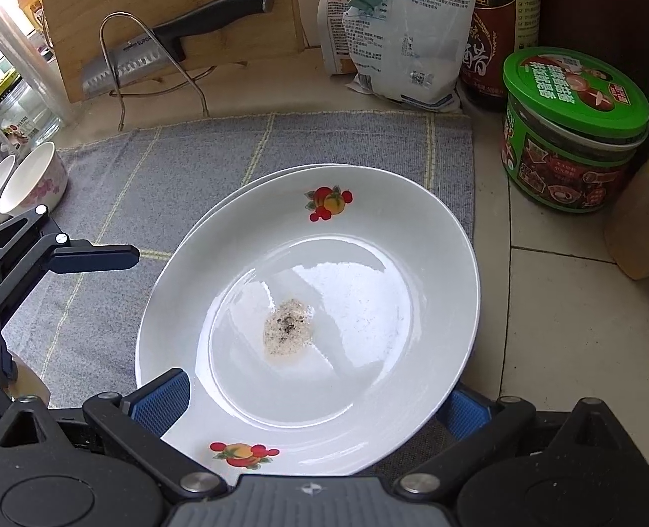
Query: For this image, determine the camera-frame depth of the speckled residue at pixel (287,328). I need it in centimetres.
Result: The distance between the lens and the speckled residue at pixel (287,328) is 19.2cm.
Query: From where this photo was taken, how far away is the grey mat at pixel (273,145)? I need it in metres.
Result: From the viewpoint of this photo, the grey mat at pixel (273,145) is 0.312m away.
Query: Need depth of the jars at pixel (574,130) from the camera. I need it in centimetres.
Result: Relative to the camera, the jars at pixel (574,130) sits at a depth of 16.3cm.
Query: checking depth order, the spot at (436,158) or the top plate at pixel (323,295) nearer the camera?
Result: In the depth comparison of the spot at (436,158) and the top plate at pixel (323,295), the closer one is the top plate at pixel (323,295).
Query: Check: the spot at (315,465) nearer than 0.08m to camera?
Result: No.
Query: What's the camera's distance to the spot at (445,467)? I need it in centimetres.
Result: The spot at (445,467) lies at roughly 6.0cm from the camera.
